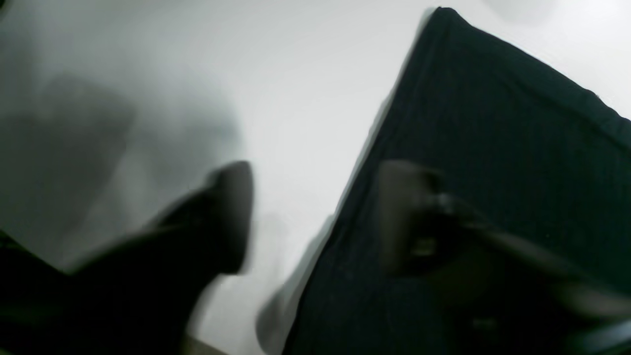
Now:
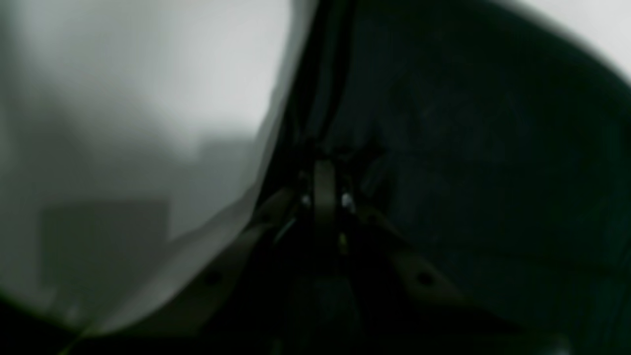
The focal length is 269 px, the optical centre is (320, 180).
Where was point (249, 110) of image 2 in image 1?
[305, 220]
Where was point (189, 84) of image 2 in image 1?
[276, 202]
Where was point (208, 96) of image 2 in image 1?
[284, 210]
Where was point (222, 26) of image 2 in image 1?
[299, 175]
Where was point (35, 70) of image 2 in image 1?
[202, 185]
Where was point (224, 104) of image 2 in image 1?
[292, 215]
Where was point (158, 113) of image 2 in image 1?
[257, 215]
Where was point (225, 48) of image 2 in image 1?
[298, 186]
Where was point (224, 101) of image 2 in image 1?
[292, 214]
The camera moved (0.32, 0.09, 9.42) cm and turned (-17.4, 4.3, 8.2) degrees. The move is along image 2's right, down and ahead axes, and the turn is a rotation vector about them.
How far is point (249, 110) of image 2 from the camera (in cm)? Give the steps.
Same point in image 1: (305, 220)
Lens distortion: small
Without the rotation = (305, 220) rotated by (17.4, -4.3, -8.2) degrees = (285, 141)
Parallax in x = 285 - 249 = 36 px
Pixels from centre = 285 - 320 = -35 px
Depth = (focal length * move right - pixels from centre * move ahead) / parallax = (269 * 0.32 - (-35) * 9.42) / 36 = (86.08 - (-329.7)) / 36 = 415.78 / 36 = 11.5 cm
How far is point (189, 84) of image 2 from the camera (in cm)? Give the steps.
Same point in image 1: (276, 202)
Lens distortion: small
Without the rotation = (276, 202) rotated by (17.4, -4.3, -8.2) degrees = (252, 127)
Parallax in x = 252 - 189 = 63 px
Pixels from centre = 252 - 320 = -68 px
Depth = (focal length * move right - pixels from centre * move ahead) / parallax = (269 * 0.32 - (-68) * 9.42) / 63 = (86.08 - (-640.56)) / 63 = 726.64 / 63 = 11.5 cm
